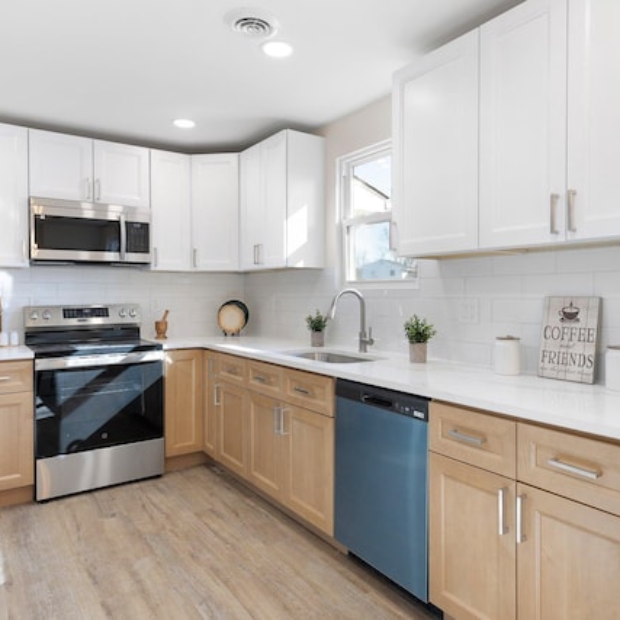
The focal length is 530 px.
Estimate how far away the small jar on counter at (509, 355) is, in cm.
224.0
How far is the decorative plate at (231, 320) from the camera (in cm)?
435.9
